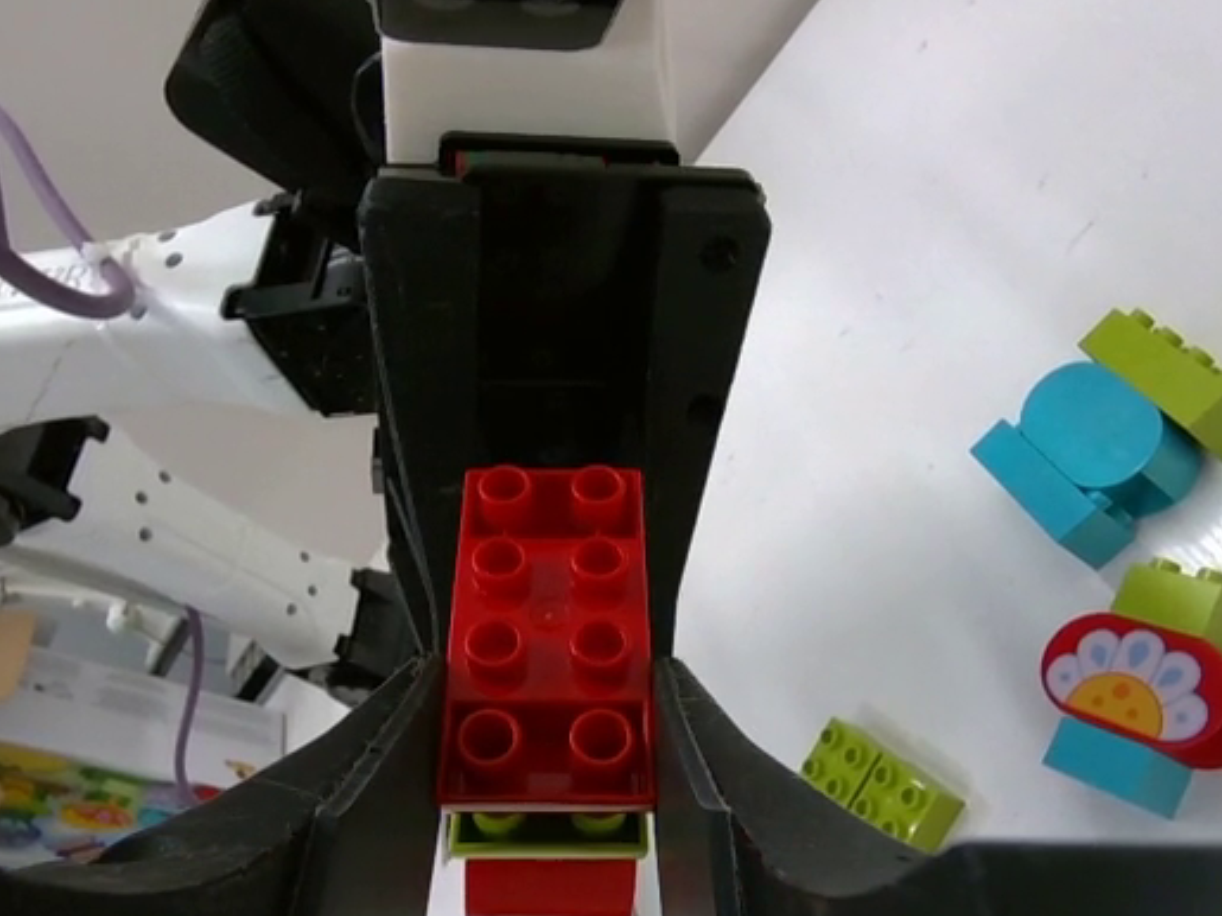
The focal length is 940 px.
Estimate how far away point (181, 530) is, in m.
0.498
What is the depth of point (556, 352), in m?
0.208
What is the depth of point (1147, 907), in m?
0.032
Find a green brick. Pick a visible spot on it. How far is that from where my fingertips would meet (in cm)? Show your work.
Where the fingertips would meet: pixel (549, 675), depth ~ 14.9 cm
Green brick: pixel (1206, 397), depth ~ 32.0 cm
Forward = object depth - fingertip depth = 32.0 - 14.9 = 17.1 cm
Right of the fingertips ~ 22.2 cm
Down from the fingertips ~ -7.4 cm
Distance = sqrt(forward**2 + right**2 + down**2) = sqrt(17.1**2 + 22.2**2 + (-7.4)**2) = 29.0 cm
